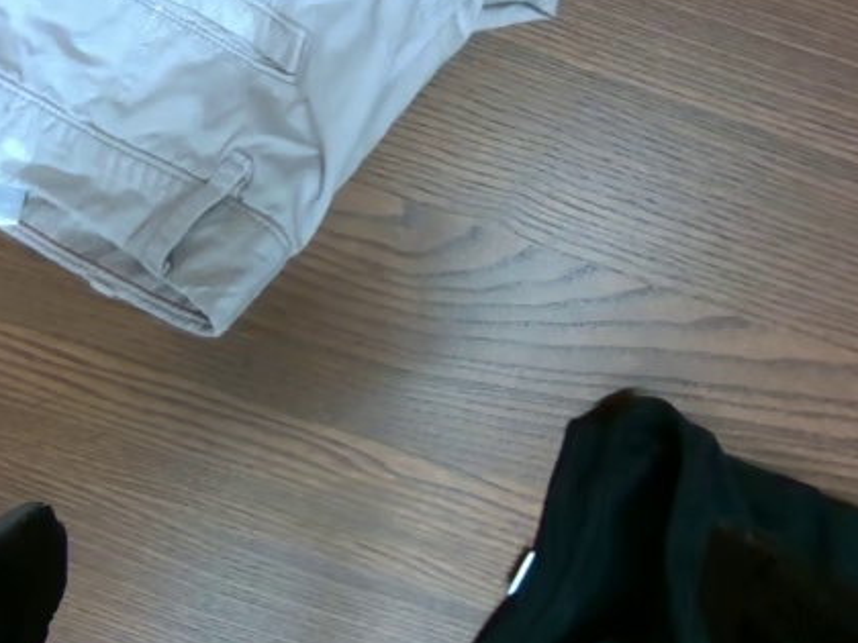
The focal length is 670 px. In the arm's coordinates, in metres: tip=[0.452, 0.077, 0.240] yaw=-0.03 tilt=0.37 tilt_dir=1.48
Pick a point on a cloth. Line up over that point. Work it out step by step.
Cloth: at (168, 80)
Spot straight below the gripper: (372, 333)
Offset right in the image ≈ -0.078 m
Offset up in the image ≈ 0.106 m
Image right, in the arm's axes = (cos(yaw), sin(yaw)) = (cos(-0.03), sin(-0.03)) = (1.000, -0.030)
Image up, in the arm's axes = (-sin(yaw), cos(yaw)) = (0.030, 1.000)
Move = offset right * image right + offset up * image up = -0.078 * (1.000, -0.030) + 0.106 * (0.030, 1.000) = (-0.075, 0.108) m
Goal = tip + move = (0.452, 0.077) + (-0.075, 0.108) = (0.377, 0.185) m
Length of the move = sqrt((-0.075)^2 + 0.108^2) = 0.131 m
Already lined up (within 0.02 m)? 0.131 >= 0.02, so no
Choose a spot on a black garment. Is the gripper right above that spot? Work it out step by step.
Black garment: at (650, 490)
Spot straight below the gripper: (372, 333)
Offset right in the image ≈ 0.142 m
Offset up in the image ≈ -0.080 m
Image right, in the arm's axes = (cos(yaw), sin(yaw)) = (cos(-0.03), sin(-0.03)) = (1.000, -0.030)
Image up, in the arm's axes = (-sin(yaw), cos(yaw)) = (0.030, 1.000)
Move = offset right * image right + offset up * image up = 0.142 * (1.000, -0.030) + (-0.080) * (0.030, 1.000) = (0.140, -0.084) m
Goal = tip + move = (0.452, 0.077) + (0.140, -0.084) = (0.592, -0.007) m
Length of the move = sqrt(0.140^2 + (-0.084)^2) = 0.163 m
Lined up (within 0.02 m)? 0.163 >= 0.02, so no
